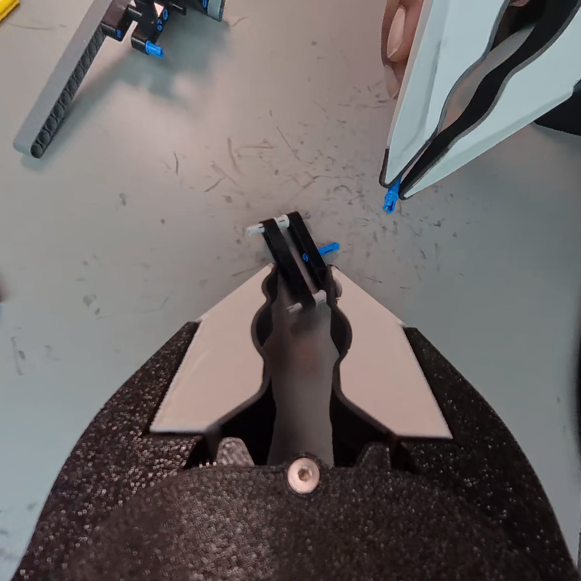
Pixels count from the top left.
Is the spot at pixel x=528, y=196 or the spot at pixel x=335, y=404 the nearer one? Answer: the spot at pixel x=335, y=404
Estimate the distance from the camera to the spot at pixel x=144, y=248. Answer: 148mm
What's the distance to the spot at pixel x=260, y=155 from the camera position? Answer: 176mm
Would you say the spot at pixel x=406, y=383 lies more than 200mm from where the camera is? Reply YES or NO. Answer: NO
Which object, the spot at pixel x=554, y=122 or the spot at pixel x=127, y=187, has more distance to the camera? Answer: the spot at pixel x=554, y=122
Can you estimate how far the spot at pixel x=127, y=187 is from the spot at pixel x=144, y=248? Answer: 36mm
